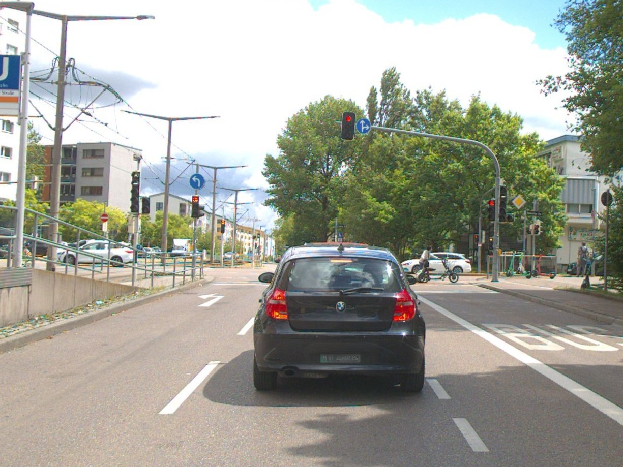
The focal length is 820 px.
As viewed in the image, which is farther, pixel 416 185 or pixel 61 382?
pixel 416 185

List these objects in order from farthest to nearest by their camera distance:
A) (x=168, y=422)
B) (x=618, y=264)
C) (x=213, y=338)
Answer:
1. (x=618, y=264)
2. (x=213, y=338)
3. (x=168, y=422)

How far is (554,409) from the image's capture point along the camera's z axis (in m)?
7.39

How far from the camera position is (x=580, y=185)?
64.3 metres

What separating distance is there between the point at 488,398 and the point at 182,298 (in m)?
14.6

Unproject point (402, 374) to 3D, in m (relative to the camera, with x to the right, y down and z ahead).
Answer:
(0.92, 1.36, 8.27)

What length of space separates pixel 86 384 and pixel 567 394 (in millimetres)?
4888

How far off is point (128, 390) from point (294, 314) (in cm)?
190

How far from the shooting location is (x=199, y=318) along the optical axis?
15.7m

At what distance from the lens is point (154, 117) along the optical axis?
5625 centimetres

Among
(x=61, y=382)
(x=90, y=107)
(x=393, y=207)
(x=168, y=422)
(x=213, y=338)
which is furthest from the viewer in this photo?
(x=393, y=207)

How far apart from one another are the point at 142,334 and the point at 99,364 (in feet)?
10.4

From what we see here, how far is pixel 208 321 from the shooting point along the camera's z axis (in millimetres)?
15273

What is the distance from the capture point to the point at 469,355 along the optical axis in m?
10.8

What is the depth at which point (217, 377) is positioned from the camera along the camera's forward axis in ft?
29.4

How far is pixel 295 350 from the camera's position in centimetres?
776

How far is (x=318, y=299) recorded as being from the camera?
7.65 m

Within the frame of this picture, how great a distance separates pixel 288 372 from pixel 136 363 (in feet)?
9.50

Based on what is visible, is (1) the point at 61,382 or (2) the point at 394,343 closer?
(2) the point at 394,343

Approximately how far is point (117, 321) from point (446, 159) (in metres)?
53.9

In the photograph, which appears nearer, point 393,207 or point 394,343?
point 394,343

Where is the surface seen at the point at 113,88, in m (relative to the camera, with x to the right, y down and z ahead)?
(-7.79, -5.45, 32.88)

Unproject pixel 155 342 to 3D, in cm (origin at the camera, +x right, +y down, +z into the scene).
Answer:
(-225, 150, 1201)
